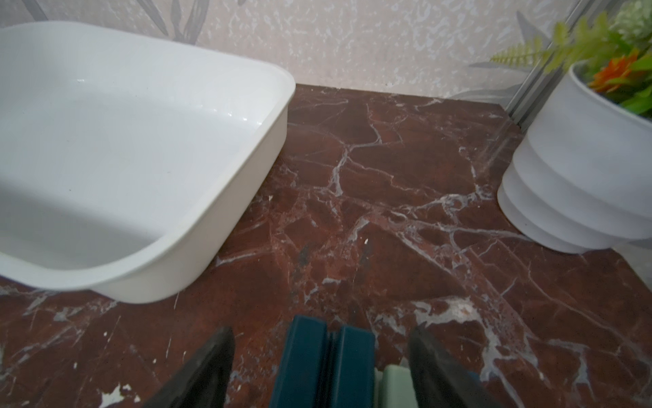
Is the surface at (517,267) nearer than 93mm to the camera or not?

no

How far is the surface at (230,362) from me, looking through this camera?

roughly 94mm

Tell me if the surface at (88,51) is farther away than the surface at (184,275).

yes

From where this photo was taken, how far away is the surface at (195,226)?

roughly 124mm

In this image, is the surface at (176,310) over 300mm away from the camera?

no

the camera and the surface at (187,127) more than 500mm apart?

no

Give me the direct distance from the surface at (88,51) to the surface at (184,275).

roughly 350mm

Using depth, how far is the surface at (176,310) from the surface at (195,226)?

roughly 79mm

